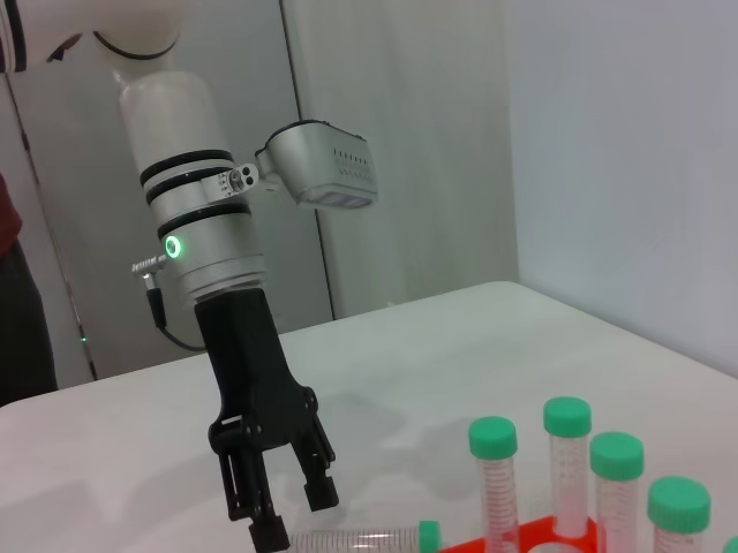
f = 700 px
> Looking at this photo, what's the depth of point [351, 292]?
212.9 centimetres
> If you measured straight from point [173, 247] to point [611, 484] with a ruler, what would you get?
25.7 centimetres
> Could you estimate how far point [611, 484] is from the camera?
28.8 centimetres
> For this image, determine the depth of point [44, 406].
67.5 centimetres
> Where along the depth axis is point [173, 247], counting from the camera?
39.5 centimetres
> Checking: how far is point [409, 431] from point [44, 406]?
36.3 centimetres
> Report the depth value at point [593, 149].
69.4 centimetres
